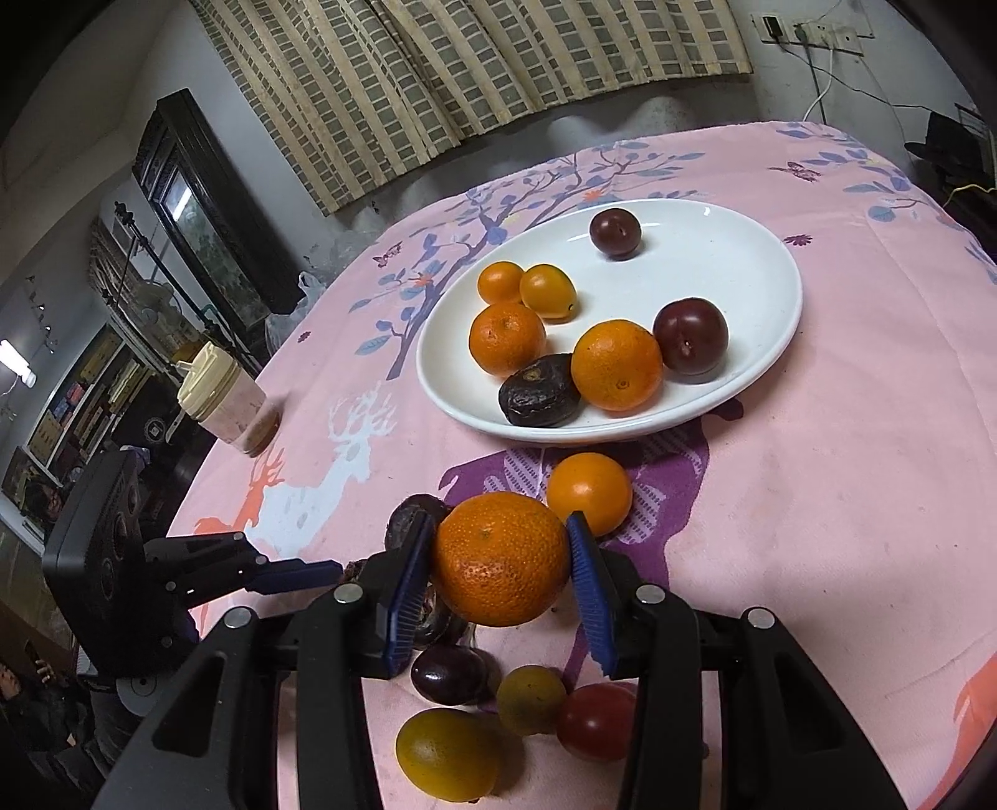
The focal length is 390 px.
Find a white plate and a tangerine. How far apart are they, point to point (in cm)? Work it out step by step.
White plate: pixel (708, 251), depth ≈ 23.1 cm
Tangerine: pixel (506, 338), depth ≈ 21.6 cm
Difference in the image plane ≈ 16.8 cm
Depth difference = 23.1 − 21.6 = 1.5 cm
Distance = √(difference in the image plane² + depth difference²) = √(16.8² + 1.5²) = 16.9 cm
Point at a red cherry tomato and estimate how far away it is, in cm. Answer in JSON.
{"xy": [597, 715], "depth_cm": 9.1}
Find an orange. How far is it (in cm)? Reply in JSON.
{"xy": [500, 549], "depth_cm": 10.3}
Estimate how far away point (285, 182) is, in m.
1.136
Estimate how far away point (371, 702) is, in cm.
14.3
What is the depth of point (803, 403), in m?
0.142
